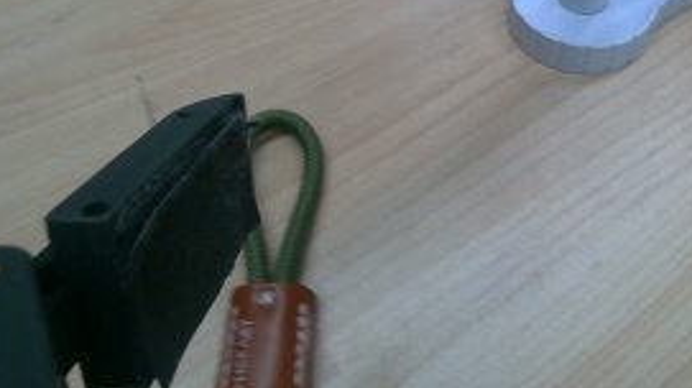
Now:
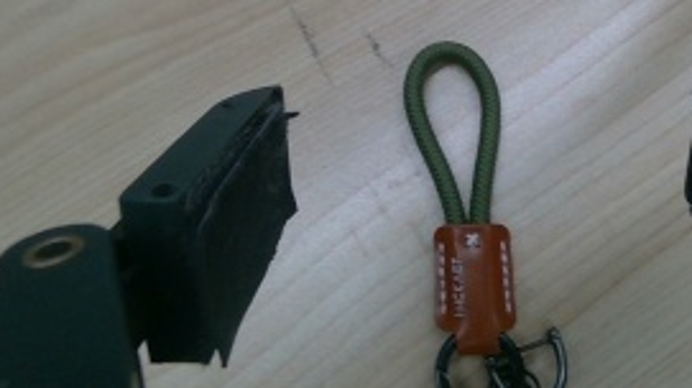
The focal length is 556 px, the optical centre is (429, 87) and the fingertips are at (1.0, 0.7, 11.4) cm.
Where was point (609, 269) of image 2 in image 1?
[423, 339]
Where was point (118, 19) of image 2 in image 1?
out of view
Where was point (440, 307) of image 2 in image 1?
[222, 380]
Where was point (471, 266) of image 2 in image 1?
[260, 329]
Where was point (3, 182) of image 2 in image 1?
out of view
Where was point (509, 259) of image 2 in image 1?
[311, 326]
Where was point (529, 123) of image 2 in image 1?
[353, 188]
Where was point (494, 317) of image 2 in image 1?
[276, 387]
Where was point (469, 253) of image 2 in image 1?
[261, 314]
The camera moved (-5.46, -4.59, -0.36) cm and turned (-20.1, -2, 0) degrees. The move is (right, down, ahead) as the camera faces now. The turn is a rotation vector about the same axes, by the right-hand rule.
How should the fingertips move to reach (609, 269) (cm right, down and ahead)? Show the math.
In image 1: (423, 339)
Lens distortion: small
Without the rotation = (423, 339) rotated by (20.1, 2, 0) degrees = (442, 129)
Parallax in x = 442 − 609 = -167 px
Pixels from centre = 442 − 429 = 13 px
Depth = (focal length × move right − pixels from centre × move ahead) ÷ parallax = (556 × (-5.46) − 13 × (-0.36)) ÷ (-167) = (-3035.76 − (-4.68)) ÷ (-167) = -3031.08 ÷ (-167) = 18.2 cm
Right of the camera = (x − centre x) × depth ÷ focal length = (609 − 429) × 18.2 ÷ 556 = 5.9 cm
Down from the camera = (y − centre y) × depth ÷ focal length = (269 − 87) × 18.2 ÷ 556 = 6.0 cm
From the fingertips = (right, down, depth) − fingertips = (5.9, 6.0, 18.2) − (1.0, 0.7, 11.4) = (4.9, 5.3, 6.8) cm
Between the fingers? no
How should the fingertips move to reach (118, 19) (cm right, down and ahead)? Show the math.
In image 1: out of view, so can't triangulate
Depth ≈ 21.9 cm
Right of the camera = (x − centre x) × depth ÷ focal length = (118 − 429) × 21.9 ÷ 556 = -12.2 cm
Down from the camera = (y − centre y) × depth ÷ focal length = (19 − 87) × 21.9 ÷ 556 = -2.7 cm
From the fingertips = (right, down, depth) − fingertips = (-12.2, -2.7, 21.9) − (1.0, 0.7, 11.4) = (-13.2, -3.4, 10.5) cm
Between the fingers? no
